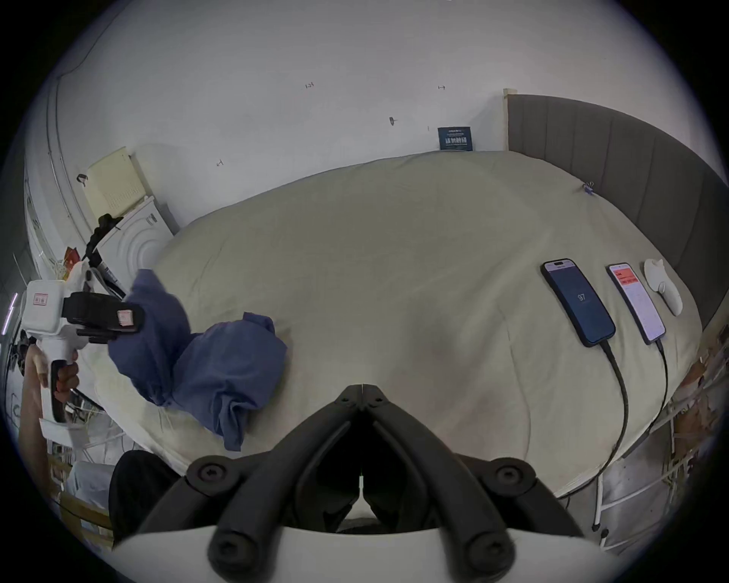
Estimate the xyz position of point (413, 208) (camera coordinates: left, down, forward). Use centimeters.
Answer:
(-10.8, -18.5, 44.7)

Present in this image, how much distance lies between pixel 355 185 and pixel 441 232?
0.41m

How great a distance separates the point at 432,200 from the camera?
456 mm

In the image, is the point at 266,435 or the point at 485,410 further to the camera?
the point at 266,435

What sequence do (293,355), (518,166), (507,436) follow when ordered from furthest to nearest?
1. (518,166)
2. (293,355)
3. (507,436)

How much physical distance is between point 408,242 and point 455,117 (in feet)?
3.10

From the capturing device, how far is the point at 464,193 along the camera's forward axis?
1.482 ft

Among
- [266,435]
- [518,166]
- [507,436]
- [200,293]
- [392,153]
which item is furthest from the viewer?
[392,153]

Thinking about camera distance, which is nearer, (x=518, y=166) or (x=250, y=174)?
(x=518, y=166)

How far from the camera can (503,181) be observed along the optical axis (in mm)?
465

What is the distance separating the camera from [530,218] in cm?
33.5

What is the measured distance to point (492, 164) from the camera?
58.8 cm

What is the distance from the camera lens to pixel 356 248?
0.39 meters

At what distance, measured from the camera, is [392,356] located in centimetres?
23.2

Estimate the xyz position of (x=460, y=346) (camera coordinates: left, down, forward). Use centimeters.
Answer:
(-10.7, 6.1, 22.0)

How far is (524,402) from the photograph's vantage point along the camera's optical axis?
6.25 inches

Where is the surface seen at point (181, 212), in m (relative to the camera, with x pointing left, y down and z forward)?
(1.308, -0.570, 1.105)

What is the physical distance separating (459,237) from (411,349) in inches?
8.87

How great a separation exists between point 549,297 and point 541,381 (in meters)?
0.12

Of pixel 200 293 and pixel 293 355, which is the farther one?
pixel 200 293

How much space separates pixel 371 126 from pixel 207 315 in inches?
40.63

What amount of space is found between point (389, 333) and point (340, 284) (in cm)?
11.7

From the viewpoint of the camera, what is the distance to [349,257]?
371 mm
